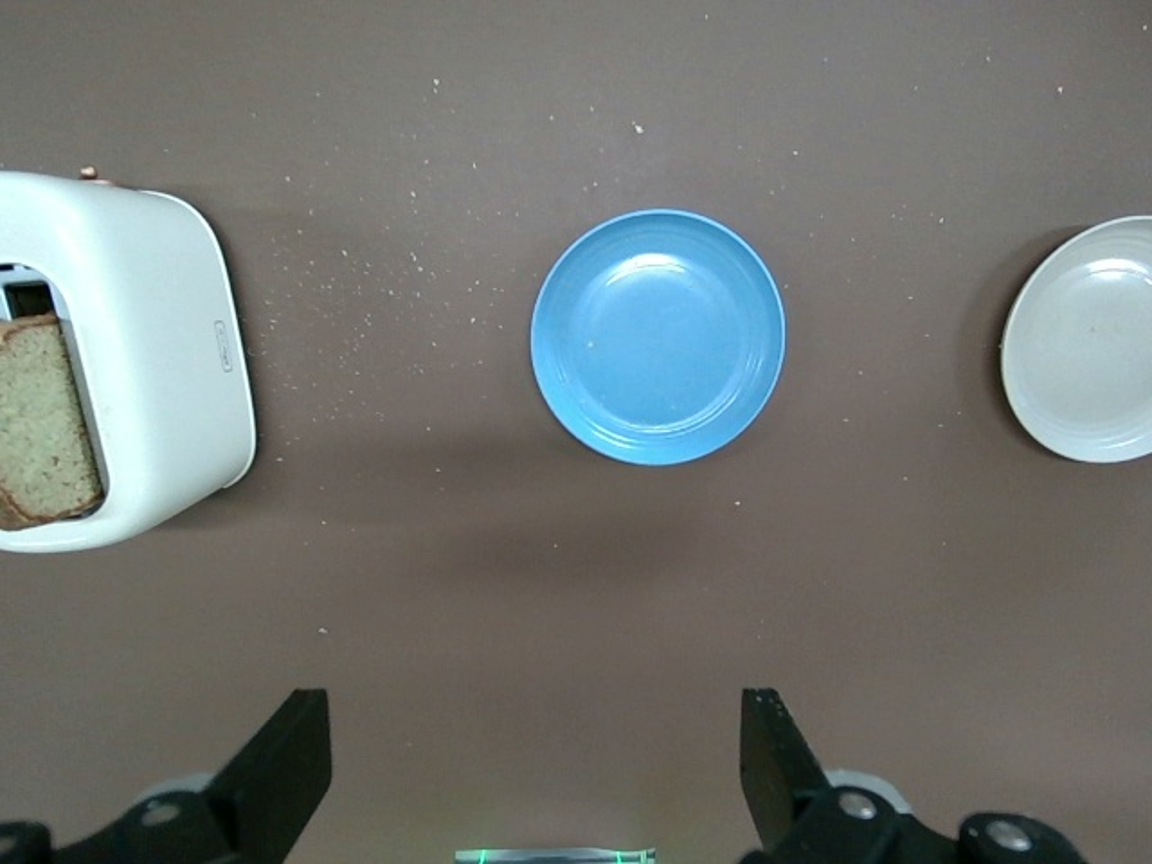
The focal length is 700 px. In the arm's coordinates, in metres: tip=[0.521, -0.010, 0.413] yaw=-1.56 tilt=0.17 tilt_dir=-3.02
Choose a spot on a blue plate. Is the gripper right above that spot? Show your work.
Blue plate: at (657, 323)
Spot straight below the gripper: (559, 389)
Gap right in the picture: about 0.080 m
Gap up in the picture: about 0.050 m
Picture right, in the arm's axes = (cos(yaw), sin(yaw)) = (cos(-1.56), sin(-1.56)) = (0.011, -1.000)
Picture up, in the arm's axes = (-sin(yaw), cos(yaw)) = (1.000, 0.011)
Move = gap right * picture right + gap up * picture up = 0.080 * (0.011, -1.000) + 0.050 * (1.000, 0.011) = (0.051, -0.079) m
New position = tip + move = (0.521, -0.010) + (0.051, -0.079) = (0.572, -0.089) m
Distance to move = sqrt(0.051^2 + (-0.079)^2) = 0.094 m
Lined up (within 0.02 m)? 0.094 >= 0.02, so no
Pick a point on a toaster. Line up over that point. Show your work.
Toaster: at (126, 261)
Spot straight below the gripper: (559, 389)
Gap right in the picture: about -0.254 m
Gap up in the picture: about 0.105 m
Picture right, in the arm's axes = (cos(yaw), sin(yaw)) = (cos(-1.56), sin(-1.56)) = (0.011, -1.000)
Picture up, in the arm's axes = (-sin(yaw), cos(yaw)) = (1.000, 0.011)
Move = gap right * picture right + gap up * picture up = -0.254 * (0.011, -1.000) + 0.105 * (1.000, 0.011) = (0.102, 0.255) m
New position = tip + move = (0.521, -0.010) + (0.102, 0.255) = (0.623, 0.245) m
Distance to move = sqrt(0.102^2 + 0.255^2) = 0.275 m
Lined up to begin with (within 0.02 m)? 0.275 >= 0.02, so no
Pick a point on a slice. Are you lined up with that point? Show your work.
Slice: at (49, 477)
Spot straight below the gripper: (559, 389)
Gap right in the picture: about -0.278 m
Gap up in the picture: about -0.009 m
Picture right, in the arm's axes = (cos(yaw), sin(yaw)) = (cos(-1.56), sin(-1.56)) = (0.011, -1.000)
Picture up, in the arm's axes = (-sin(yaw), cos(yaw)) = (1.000, 0.011)
Move = gap right * picture right + gap up * picture up = -0.278 * (0.011, -1.000) + (-0.009) * (1.000, 0.011) = (-0.012, 0.278) m
New position = tip + move = (0.521, -0.010) + (-0.012, 0.278) = (0.509, 0.268) m
Distance to move = sqrt((-0.012)^2 + 0.278^2) = 0.278 m
Lined up (within 0.02 m)? 0.278 >= 0.02, so no
